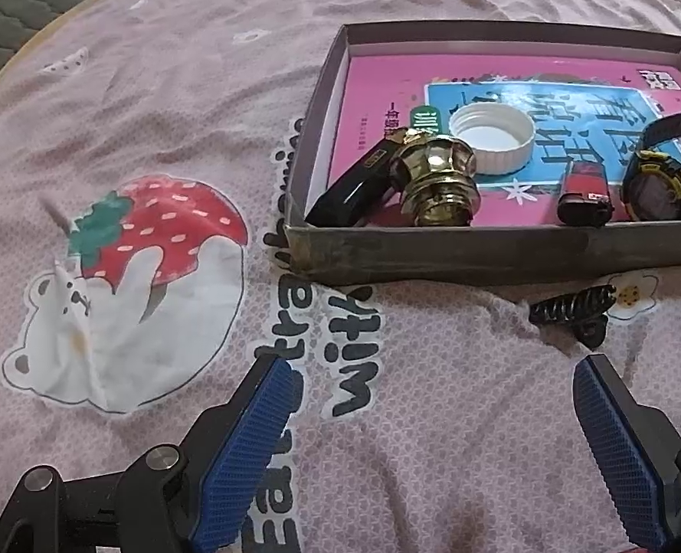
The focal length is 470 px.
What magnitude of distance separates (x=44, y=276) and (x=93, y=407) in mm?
89

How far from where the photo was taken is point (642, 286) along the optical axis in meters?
0.19

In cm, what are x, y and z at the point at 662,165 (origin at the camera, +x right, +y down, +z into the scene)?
(14.6, -5.0, 17.5)

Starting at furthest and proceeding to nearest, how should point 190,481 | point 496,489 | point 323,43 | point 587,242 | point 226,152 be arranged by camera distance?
point 323,43
point 226,152
point 587,242
point 496,489
point 190,481

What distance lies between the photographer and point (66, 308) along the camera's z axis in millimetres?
218

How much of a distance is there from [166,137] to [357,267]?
18.7 cm

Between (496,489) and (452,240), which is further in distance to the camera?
(452,240)

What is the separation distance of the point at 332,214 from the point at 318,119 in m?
0.08

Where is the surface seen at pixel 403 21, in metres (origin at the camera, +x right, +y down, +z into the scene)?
(0.042, -0.196, 0.326)

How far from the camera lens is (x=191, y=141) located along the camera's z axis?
0.30 metres

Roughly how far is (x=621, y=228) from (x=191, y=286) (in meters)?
0.19

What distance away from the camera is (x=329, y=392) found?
0.18 meters

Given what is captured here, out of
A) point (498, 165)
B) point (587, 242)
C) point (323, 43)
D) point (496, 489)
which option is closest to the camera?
point (496, 489)

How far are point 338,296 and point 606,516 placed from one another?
14.3 cm

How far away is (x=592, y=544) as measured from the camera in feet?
0.45

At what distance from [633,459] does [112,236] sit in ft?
0.85

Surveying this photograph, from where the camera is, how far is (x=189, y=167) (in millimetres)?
285

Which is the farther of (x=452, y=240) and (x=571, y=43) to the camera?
(x=571, y=43)

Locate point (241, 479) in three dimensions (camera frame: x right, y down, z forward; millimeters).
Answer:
(-21, 40, 86)

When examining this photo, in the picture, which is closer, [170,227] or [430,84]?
[170,227]

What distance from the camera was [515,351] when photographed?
18.6 cm

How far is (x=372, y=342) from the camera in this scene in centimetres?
19.4

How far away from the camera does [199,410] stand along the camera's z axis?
7.17 inches
